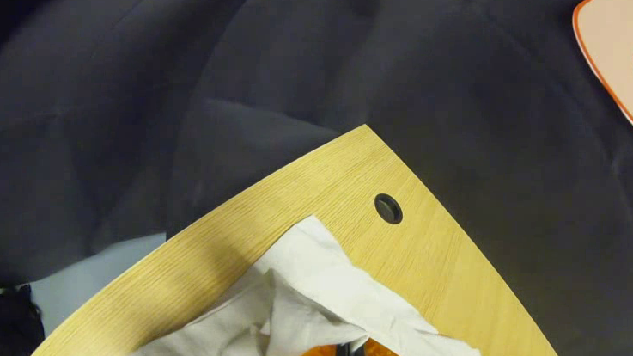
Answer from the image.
Input: Who's closer to the camera, the surface at (477, 228) or the surface at (503, 59)? Answer in a sentence.
Output: The nearer one is the surface at (503, 59).
Input: I want to know how far the surface at (212, 75) is from the camera. Tell me briefly.
Output: Estimated at 40.0 cm.
Input: is the surface at (207, 160) further away than 80 cm from cam
Output: no
Input: The surface at (491, 248) — depth? Answer in a sentence.
Output: The surface at (491, 248) sits about 49.8 cm away.
Input: Can you tell how far the surface at (325, 39) is from the camera? Tell me briefly.
Output: About 41.1 cm from the camera.
Input: how far between the surface at (491, 248) and the surface at (207, 160)
Answer in a sentence.
Output: The distance is about 64.5 cm.
Input: What's the depth to the surface at (584, 184)? Tell me briefly.
Output: 29.0 cm.
